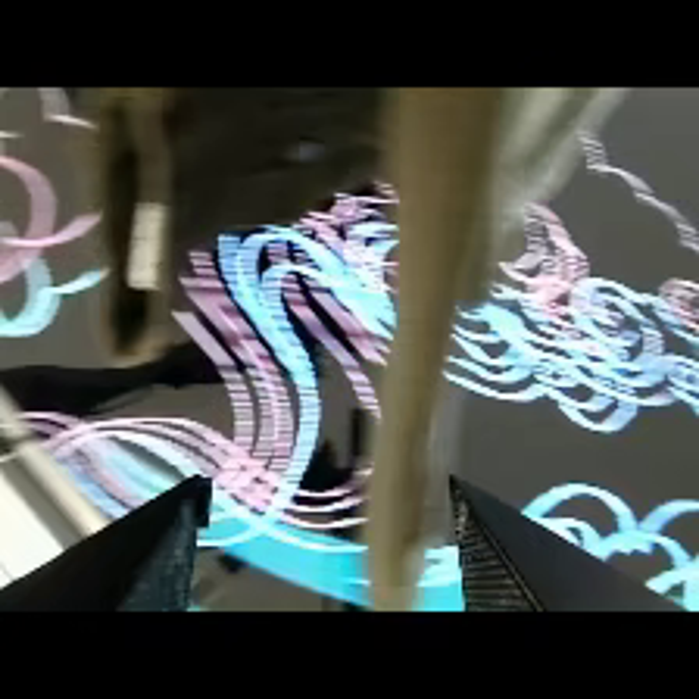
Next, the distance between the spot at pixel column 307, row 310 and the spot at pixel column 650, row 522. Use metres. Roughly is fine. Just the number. 0.23
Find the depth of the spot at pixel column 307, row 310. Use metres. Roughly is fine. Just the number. 0.43
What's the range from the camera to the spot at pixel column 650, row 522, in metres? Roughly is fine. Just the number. 0.41
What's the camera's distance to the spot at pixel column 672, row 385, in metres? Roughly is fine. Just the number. 0.41
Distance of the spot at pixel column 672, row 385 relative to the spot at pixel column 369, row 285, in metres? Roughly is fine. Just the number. 0.18
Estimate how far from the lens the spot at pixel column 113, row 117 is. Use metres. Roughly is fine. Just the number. 0.45
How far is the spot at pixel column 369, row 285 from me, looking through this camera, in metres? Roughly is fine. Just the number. 0.43
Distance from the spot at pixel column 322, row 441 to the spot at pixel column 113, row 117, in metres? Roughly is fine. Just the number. 0.24
